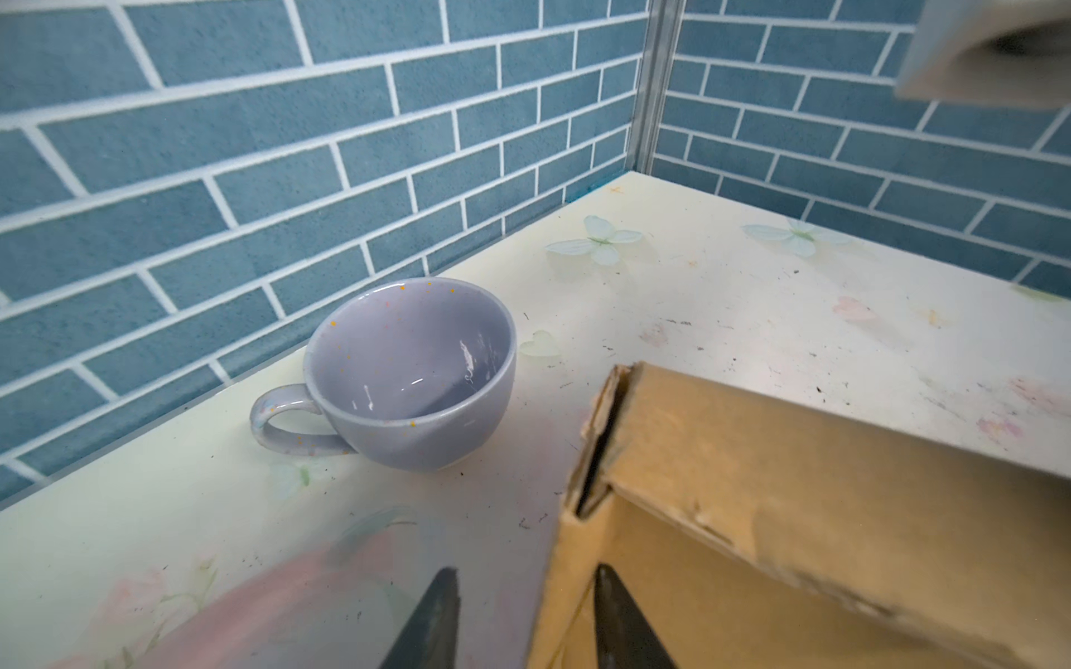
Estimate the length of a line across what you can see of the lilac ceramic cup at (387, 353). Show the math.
Actual size ≈ 11.2 cm
Edge pixels: (373, 460), (397, 282)
Size in pixels = √((397 - 373)² + (460 - 282)²) = 180 px
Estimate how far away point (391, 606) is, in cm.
19.1
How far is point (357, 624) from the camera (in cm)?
18.6
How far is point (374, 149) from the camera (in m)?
0.328
